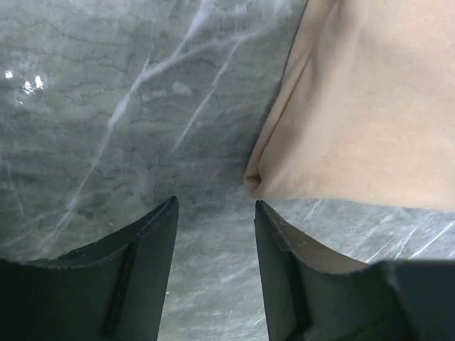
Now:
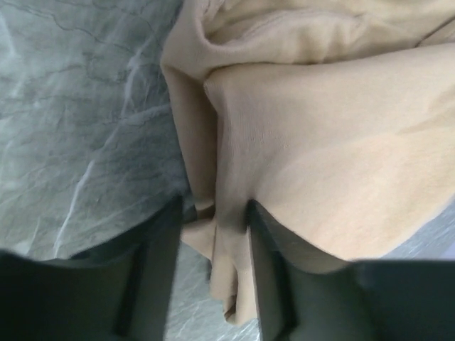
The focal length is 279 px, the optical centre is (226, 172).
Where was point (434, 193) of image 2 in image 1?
out of view
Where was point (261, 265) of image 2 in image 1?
on the gripper
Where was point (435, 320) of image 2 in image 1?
on the gripper
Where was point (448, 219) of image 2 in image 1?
out of view
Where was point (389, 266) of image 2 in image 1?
on the gripper
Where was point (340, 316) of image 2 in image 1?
on the gripper
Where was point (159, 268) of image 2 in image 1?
on the gripper
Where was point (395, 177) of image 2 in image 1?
out of view
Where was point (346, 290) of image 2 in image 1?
on the gripper
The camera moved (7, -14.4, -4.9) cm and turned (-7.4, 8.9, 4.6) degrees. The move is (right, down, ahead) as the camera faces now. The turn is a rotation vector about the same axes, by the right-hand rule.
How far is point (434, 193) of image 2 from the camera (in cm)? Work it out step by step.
Same point in image 1: out of view, so can't triangulate
Depth by eye ≈ 21.3 cm
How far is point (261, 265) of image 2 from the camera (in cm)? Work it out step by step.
Same point in image 1: it moves with the camera, so can't triangulate
Depth by eye ≈ 9.2 cm
